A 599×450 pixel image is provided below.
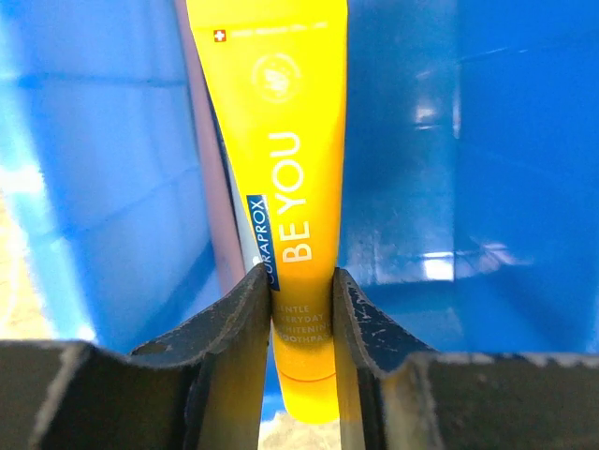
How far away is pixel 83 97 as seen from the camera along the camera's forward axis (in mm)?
111

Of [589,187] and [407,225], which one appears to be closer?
[589,187]

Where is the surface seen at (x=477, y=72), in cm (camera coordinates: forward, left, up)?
(16.5, -7.5, 6.4)

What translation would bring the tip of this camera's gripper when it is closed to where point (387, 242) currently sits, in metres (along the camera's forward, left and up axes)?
(0.061, -0.045, 0.009)

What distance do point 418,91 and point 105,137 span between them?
0.14 meters

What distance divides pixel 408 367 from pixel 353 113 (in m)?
0.17

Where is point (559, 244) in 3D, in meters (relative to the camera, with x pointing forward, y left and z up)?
(0.114, -0.076, -0.006)

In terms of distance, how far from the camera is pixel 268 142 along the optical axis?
3.94 inches

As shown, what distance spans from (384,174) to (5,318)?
0.23 metres

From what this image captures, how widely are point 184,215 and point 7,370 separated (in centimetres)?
14.3

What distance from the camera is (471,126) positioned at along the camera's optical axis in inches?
6.90

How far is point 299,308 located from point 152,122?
8.5cm

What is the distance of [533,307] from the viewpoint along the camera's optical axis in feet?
0.43

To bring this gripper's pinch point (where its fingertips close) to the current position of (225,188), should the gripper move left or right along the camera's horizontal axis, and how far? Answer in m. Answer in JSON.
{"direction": "left", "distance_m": 0.038}

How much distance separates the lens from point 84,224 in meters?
0.11

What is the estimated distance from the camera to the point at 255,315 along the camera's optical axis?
10.3 cm

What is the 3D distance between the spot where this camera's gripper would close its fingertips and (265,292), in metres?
0.03

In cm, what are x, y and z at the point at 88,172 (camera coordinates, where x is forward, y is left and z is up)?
(11.0, 5.6, 1.4)

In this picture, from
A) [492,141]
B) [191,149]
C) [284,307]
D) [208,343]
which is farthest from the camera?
[191,149]

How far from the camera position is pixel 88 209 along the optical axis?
0.357ft

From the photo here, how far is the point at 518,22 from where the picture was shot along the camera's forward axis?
0.422 feet

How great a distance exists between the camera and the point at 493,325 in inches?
6.51

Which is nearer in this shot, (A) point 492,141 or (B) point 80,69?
(B) point 80,69

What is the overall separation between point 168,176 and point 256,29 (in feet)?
0.28

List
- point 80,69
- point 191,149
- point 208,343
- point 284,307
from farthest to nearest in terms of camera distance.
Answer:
point 191,149 → point 284,307 → point 80,69 → point 208,343

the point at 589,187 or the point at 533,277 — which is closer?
the point at 589,187

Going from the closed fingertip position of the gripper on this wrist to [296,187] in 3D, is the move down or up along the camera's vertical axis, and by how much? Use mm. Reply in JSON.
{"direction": "up", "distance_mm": 28}
